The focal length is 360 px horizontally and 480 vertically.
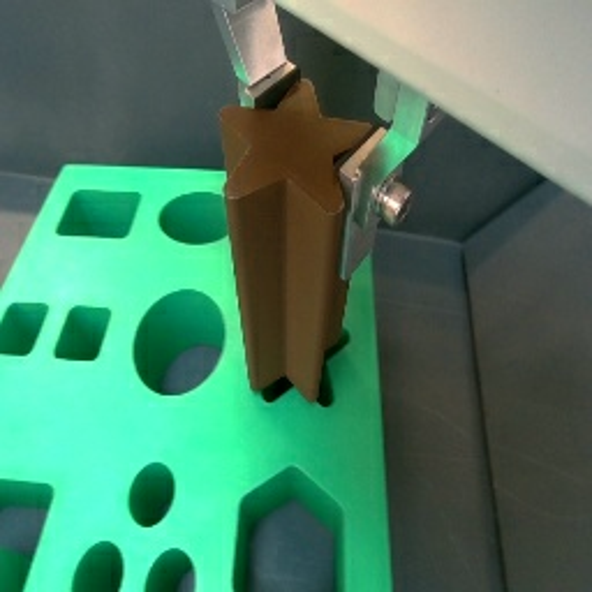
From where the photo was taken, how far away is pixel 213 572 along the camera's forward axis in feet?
0.50

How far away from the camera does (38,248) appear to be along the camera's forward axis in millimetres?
235

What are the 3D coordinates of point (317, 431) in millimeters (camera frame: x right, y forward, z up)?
(14, 180, -51)

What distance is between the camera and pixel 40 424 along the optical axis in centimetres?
18.2

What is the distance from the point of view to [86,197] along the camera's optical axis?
0.26 m

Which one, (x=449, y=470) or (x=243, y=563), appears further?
(x=449, y=470)

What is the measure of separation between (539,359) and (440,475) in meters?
0.08

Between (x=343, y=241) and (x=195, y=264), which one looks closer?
(x=343, y=241)

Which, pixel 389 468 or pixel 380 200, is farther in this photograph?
pixel 389 468

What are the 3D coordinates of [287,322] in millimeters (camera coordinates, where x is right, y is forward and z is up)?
(-1, 147, -8)

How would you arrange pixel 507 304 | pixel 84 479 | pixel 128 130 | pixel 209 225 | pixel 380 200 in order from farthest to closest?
pixel 128 130
pixel 209 225
pixel 507 304
pixel 84 479
pixel 380 200

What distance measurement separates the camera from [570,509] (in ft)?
0.58

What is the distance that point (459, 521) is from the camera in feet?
0.68

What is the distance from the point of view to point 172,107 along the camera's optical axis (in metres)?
0.28

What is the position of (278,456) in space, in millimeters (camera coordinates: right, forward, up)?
(-5, 175, -59)

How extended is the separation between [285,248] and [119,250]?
155mm

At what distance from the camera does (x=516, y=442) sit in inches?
8.17

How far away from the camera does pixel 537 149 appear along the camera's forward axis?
6.6 centimetres

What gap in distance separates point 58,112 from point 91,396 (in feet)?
0.70

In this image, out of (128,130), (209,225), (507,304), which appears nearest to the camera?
(507,304)

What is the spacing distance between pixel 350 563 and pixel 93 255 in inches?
7.93

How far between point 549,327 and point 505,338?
0.03 m

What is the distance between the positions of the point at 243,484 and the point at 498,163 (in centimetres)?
24.0
